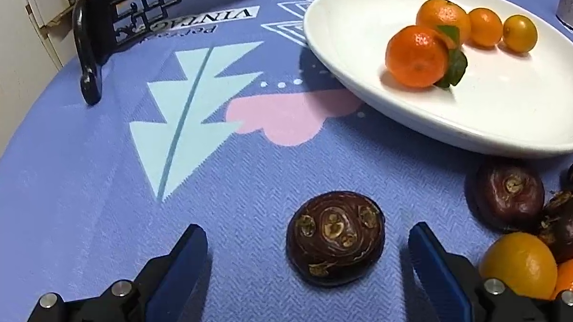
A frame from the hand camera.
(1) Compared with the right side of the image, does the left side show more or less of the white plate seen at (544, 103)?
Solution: less
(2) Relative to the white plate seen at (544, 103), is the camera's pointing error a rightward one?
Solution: no
